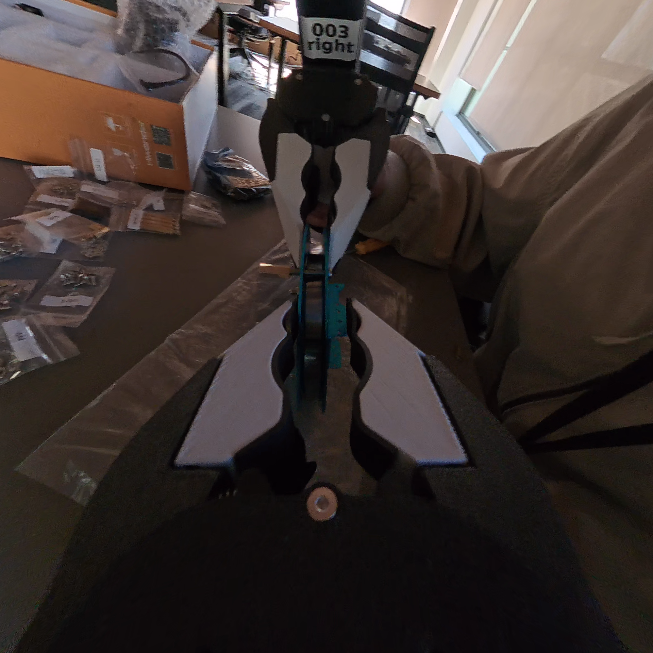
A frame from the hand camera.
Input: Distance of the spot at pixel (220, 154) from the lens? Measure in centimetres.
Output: Depth: 34.0 centimetres.
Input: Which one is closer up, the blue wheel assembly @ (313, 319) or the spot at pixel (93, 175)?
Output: The blue wheel assembly @ (313, 319), by the look of it.
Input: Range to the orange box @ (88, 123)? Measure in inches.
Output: It's 10.4 inches away.
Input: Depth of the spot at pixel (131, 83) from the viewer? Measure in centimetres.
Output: About 35.6 centimetres from the camera.
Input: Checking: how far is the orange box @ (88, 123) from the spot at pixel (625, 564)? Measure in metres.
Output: That's roughly 0.559 metres.
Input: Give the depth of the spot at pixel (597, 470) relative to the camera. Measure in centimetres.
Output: 20.1 centimetres.
